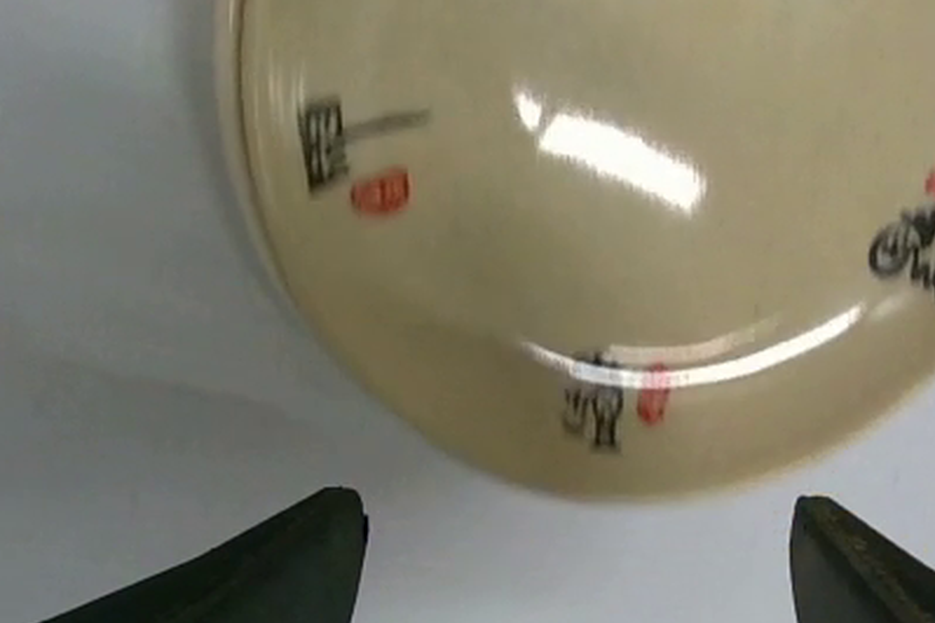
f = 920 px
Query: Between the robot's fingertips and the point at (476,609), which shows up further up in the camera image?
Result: the robot's fingertips
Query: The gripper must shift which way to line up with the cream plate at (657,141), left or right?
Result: right
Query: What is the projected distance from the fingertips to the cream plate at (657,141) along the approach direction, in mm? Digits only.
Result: 65
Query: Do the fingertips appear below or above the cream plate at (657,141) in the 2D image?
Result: below
